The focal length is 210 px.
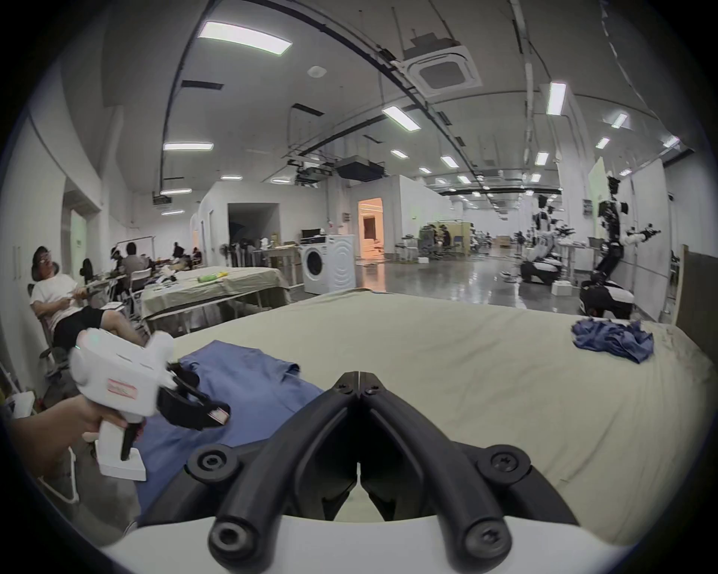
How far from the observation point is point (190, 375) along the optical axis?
276mm

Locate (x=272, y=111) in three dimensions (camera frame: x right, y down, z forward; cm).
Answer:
(-228.0, -467.5, 406.8)

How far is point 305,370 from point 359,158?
7.113 metres

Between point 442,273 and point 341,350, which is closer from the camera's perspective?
point 341,350

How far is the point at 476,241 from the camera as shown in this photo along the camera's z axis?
621.8 cm

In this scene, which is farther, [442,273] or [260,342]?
[442,273]

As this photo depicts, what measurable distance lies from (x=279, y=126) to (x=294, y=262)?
467.6 centimetres

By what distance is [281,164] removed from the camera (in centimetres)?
658.1

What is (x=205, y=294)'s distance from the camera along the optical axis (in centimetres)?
122.7

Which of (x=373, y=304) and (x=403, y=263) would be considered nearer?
(x=373, y=304)

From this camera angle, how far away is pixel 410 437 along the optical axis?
6.0 cm

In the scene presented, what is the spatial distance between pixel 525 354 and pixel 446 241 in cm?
678.1

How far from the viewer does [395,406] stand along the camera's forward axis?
77mm

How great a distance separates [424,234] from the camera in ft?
21.454

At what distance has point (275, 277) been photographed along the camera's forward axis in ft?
5.573

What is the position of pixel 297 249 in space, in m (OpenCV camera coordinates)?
(-0.949, -0.587, 3.180)

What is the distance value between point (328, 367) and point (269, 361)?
0.462 feet

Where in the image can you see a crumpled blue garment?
[611, 339]
